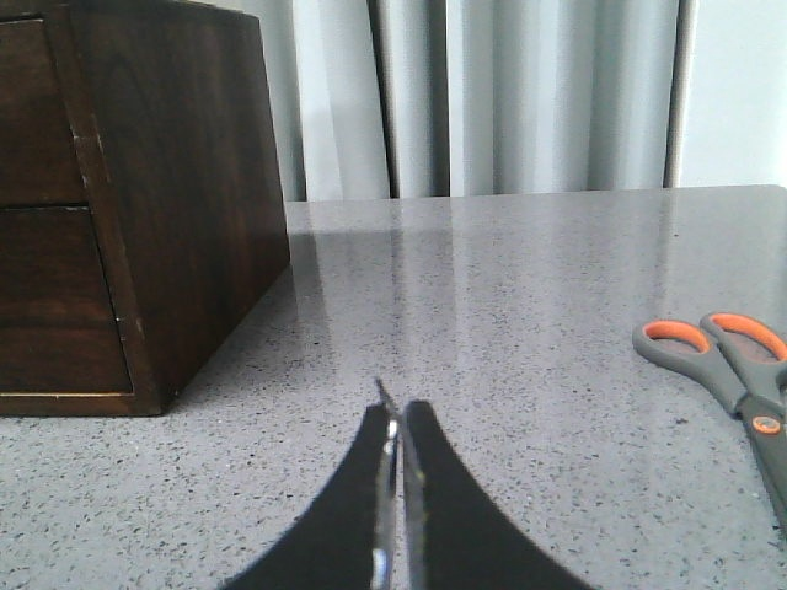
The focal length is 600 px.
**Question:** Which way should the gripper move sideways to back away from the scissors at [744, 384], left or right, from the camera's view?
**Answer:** Left

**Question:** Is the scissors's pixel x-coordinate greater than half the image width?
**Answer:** Yes

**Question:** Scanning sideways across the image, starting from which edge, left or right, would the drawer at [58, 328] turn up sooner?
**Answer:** Left

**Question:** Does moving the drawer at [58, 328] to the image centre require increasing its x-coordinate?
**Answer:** Yes

